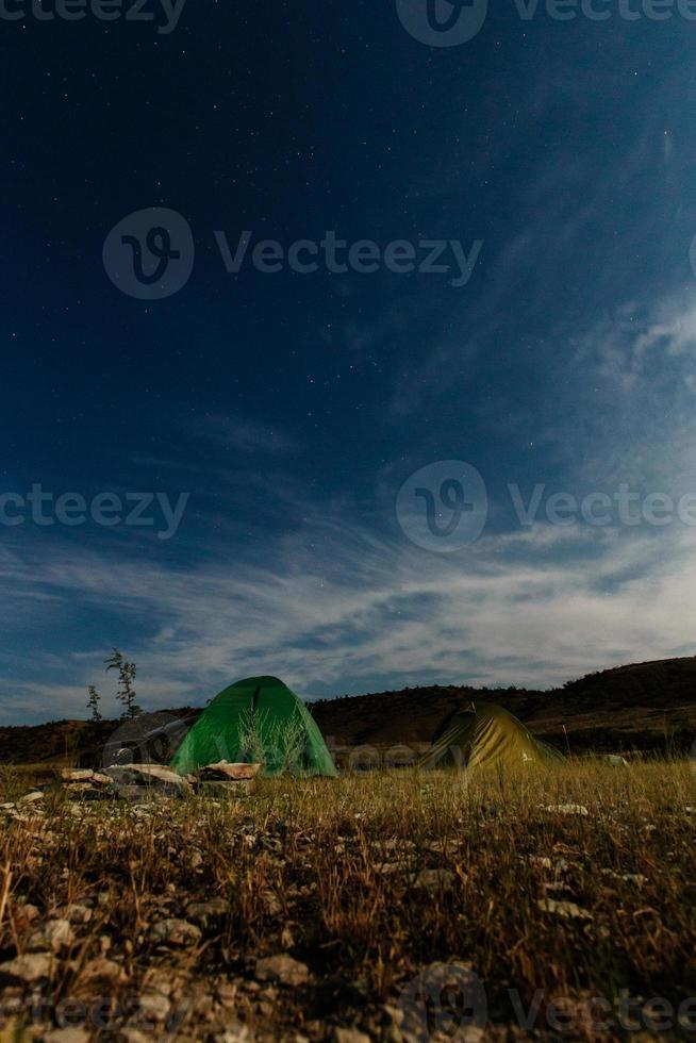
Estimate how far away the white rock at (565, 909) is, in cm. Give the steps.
Endpoints: (537, 902), (592, 918)
True size ≈ 28.9 cm
Size in the image = sqrt((592 - 537)^2 + (918 - 902)^2) = 57 px
Focal length ≈ 550 px
Distance from the camera = focal length * true size / size in the image = 550 * 28.9 / 57 = 278.9 cm
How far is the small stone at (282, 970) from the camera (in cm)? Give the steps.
Endpoints: (255, 964), (310, 975)
True size ≈ 24.5 cm
Size in the image = sqrt((310 - 255)^2 + (975 - 964)^2) = 56 px
Distance from the camera = focal length * true size / size in the image = 550 * 24.5 / 56 = 240.6 cm
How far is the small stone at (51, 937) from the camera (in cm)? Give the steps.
Endpoints: (30, 938), (73, 938)
True size ≈ 19.3 cm
Size in the image = 73 - 30 = 43 px
Distance from the camera = focal length * true size / size in the image = 550 * 19.3 / 43 = 246.9 cm
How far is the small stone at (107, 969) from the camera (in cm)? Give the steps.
Endpoints: (83, 972), (126, 977)
True size ≈ 18.0 cm
Size in the image = sqrt((126 - 83)^2 + (977 - 972)^2) = 43 px
Distance from the camera = focal length * true size / size in the image = 550 * 18.0 / 43 = 230.2 cm
